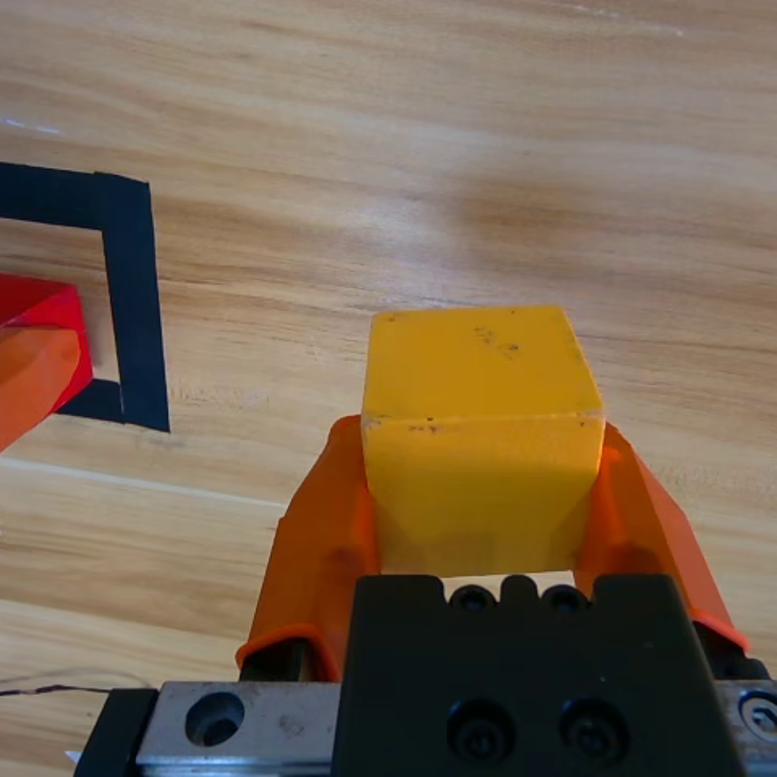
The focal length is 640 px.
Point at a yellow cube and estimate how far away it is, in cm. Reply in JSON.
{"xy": [484, 420], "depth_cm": 11.0}
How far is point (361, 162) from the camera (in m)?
0.21
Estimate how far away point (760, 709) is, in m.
0.08
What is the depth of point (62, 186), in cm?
22.3
